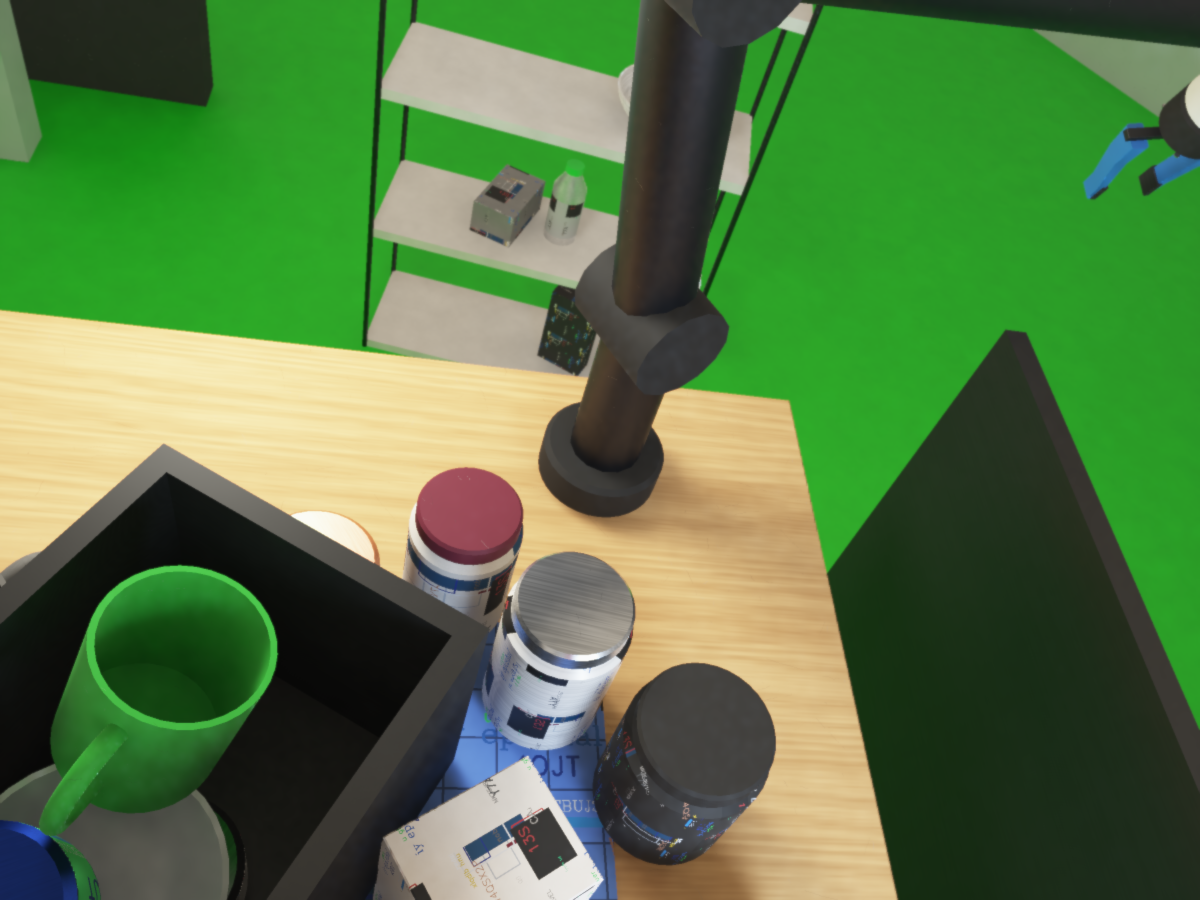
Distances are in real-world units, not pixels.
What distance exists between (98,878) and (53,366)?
0.406 metres

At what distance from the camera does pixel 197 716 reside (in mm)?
525

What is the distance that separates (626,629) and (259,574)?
0.205 meters

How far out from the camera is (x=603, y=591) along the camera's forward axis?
588 millimetres

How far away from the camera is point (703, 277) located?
88.09 inches

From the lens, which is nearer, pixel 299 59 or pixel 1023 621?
pixel 1023 621

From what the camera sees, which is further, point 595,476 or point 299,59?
point 299,59

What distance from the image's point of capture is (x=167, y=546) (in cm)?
56.4

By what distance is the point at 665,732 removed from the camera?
0.560 metres

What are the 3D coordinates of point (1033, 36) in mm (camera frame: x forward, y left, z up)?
(3407, -1458, 1391)

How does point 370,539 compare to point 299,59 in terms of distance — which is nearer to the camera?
point 370,539

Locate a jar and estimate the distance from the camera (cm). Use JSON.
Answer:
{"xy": [465, 541], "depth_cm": 60.1}

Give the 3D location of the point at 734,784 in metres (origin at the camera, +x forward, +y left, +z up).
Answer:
(0.549, -0.073, -0.181)

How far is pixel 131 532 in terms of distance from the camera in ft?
1.710

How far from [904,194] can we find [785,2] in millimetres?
2320

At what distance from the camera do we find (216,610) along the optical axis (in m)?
0.490

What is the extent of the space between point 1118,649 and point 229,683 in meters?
0.574

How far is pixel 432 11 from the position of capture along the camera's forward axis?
268.3 cm
